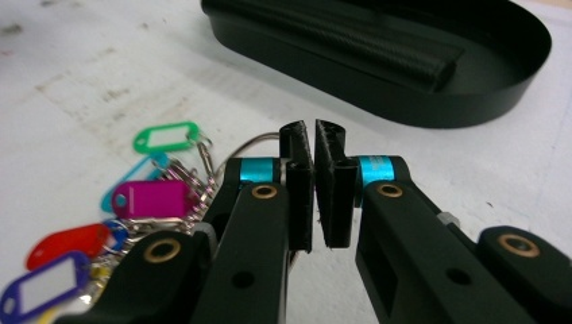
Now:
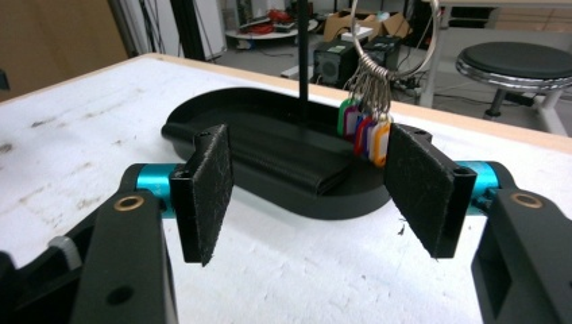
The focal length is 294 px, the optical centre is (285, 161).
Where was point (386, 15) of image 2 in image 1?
out of view
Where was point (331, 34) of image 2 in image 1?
out of view
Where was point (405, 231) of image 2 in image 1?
[542, 149]
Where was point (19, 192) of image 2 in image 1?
[35, 79]
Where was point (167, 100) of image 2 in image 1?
out of view
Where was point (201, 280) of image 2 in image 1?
hidden
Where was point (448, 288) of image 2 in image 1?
out of view
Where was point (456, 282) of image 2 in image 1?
out of view
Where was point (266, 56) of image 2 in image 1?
out of view
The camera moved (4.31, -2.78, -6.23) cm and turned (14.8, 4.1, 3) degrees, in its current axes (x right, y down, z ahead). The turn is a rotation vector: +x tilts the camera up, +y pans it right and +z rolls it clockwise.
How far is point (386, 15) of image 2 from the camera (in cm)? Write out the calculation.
Match in image 1: out of view, so can't triangulate
Estimated depth ≈ 245.1 cm
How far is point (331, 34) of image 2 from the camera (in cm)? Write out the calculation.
Match in image 1: out of view, so can't triangulate
Estimated depth ≈ 263.9 cm
